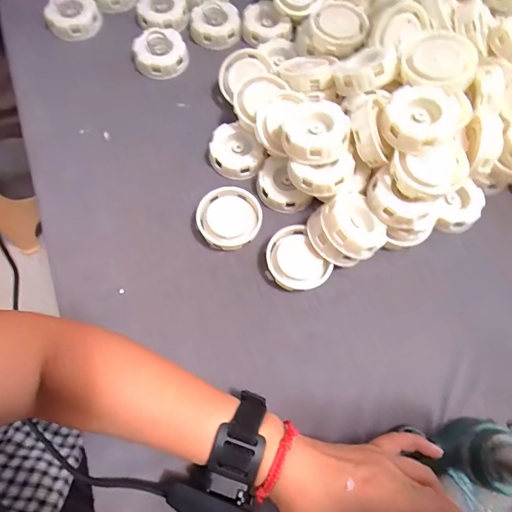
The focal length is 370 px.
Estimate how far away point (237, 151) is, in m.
0.397
